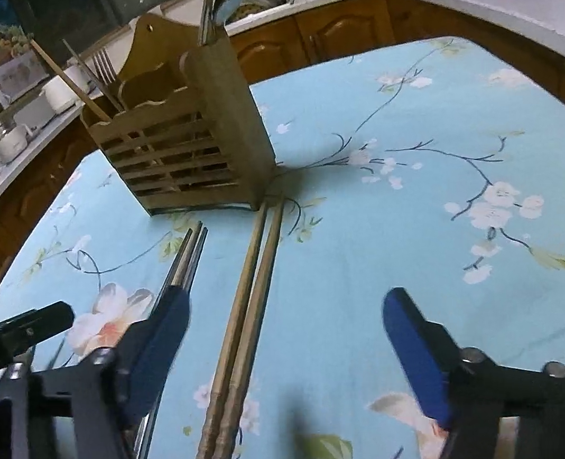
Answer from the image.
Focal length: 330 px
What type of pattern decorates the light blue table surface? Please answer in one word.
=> Floral
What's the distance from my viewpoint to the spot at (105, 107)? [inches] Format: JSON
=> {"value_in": 10.5}
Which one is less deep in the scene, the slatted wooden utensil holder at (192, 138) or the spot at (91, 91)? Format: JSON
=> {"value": "slatted wooden utensil holder at (192, 138)"}
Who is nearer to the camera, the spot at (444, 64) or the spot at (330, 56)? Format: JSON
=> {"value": "spot at (444, 64)"}
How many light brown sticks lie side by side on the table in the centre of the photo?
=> There are two light brown sticks lying side by side.
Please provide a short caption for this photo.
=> Chopsticks and utensil holder before a gripper
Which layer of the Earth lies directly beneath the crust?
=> The mantle lies directly beneath the Earth's crust.
